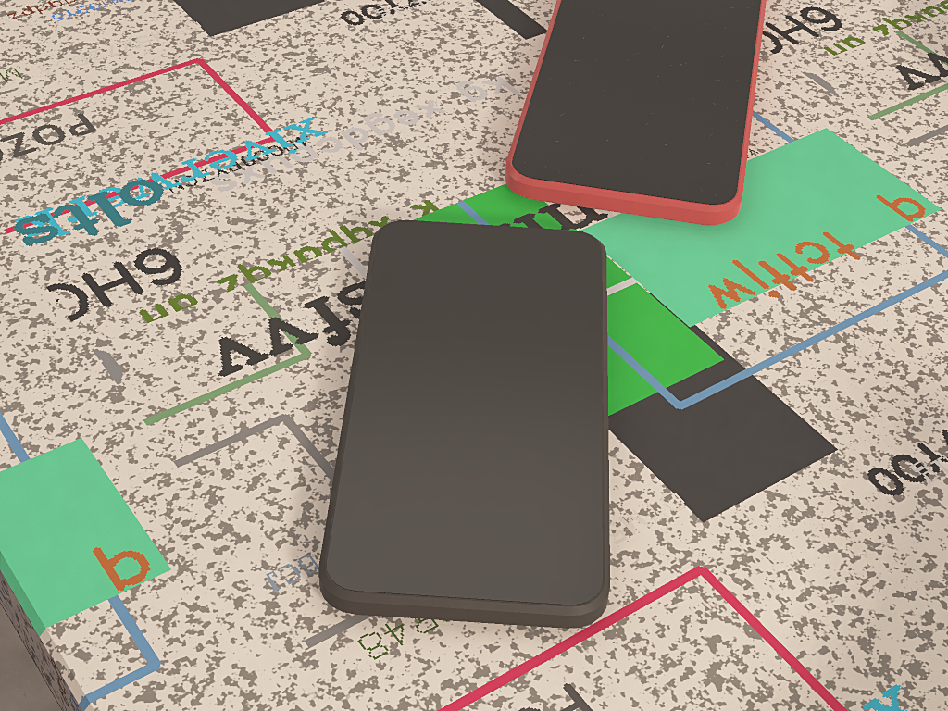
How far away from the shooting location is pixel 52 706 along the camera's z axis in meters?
1.198

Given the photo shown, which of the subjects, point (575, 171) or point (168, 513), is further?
point (575, 171)

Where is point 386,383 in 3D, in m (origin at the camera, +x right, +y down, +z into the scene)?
(-0.024, 0.008, 0.428)

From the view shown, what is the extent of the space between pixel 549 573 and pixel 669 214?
0.157 meters

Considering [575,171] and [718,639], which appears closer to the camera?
[718,639]

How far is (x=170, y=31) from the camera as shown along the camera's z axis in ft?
1.872

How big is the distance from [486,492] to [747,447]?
0.077 metres

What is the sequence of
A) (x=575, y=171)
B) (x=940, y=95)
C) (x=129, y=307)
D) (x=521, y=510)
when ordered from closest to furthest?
1. (x=521, y=510)
2. (x=129, y=307)
3. (x=575, y=171)
4. (x=940, y=95)

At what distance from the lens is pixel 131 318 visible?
45.6cm

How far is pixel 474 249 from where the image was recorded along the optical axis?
1.547ft

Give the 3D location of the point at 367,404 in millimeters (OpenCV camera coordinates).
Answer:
(-29, 13, 422)

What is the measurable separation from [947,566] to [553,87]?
0.223 meters

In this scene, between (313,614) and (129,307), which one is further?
(129,307)

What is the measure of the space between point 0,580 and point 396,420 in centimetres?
10.9

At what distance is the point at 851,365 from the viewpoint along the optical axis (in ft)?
1.482

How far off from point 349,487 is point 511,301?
86 mm

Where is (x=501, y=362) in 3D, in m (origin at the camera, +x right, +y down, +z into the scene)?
(0.008, 0.002, 0.436)

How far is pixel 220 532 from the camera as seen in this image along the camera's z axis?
1.305 ft

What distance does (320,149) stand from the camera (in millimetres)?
520

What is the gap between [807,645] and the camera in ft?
1.241

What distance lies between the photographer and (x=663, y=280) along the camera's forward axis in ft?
1.564

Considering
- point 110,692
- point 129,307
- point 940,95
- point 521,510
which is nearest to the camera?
point 110,692

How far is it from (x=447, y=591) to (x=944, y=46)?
12.74 inches
